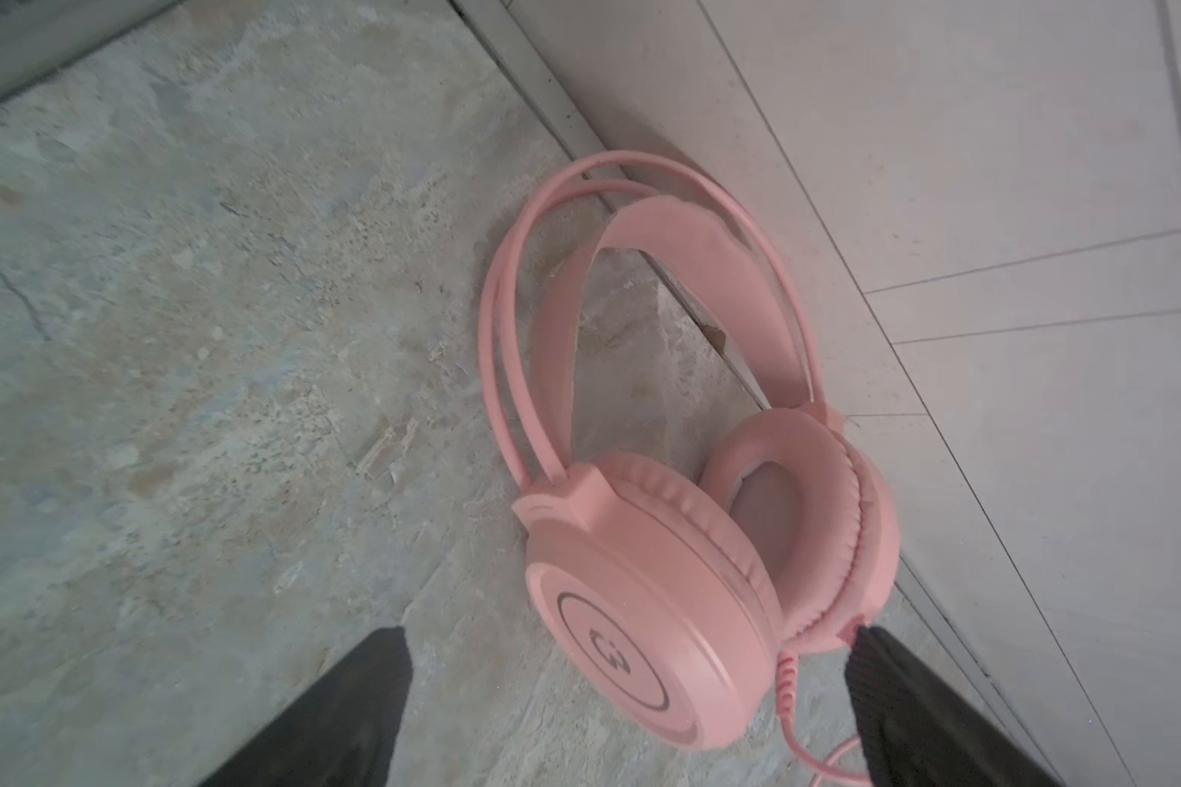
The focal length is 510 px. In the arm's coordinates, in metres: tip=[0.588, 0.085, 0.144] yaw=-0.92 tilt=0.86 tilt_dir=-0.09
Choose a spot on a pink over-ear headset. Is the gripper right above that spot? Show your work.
Pink over-ear headset: pixel (665, 611)
Where the gripper would land: (412, 540)
Offset right in the picture ≈ 0.046 m
Offset up in the picture ≈ -0.011 m
Picture right, in the arm's axes = (cos(yaw), sin(yaw)) = (cos(-0.92), sin(-0.92)) = (0.606, -0.796)
Picture up, in the arm's axes = (-sin(yaw), cos(yaw)) = (0.796, 0.606)
Move = offset right · picture right + offset up · picture up = 0.046 · (0.606, -0.796) + (-0.011) · (0.796, 0.606) = (0.019, -0.043) m
Target = tip + move = (0.588, 0.085) + (0.019, -0.043) = (0.607, 0.042) m
Length of the move = √(0.019² + (-0.043)²) = 0.047 m
Lined up (within 0.02 m)? 0.047 ≥ 0.02, so no
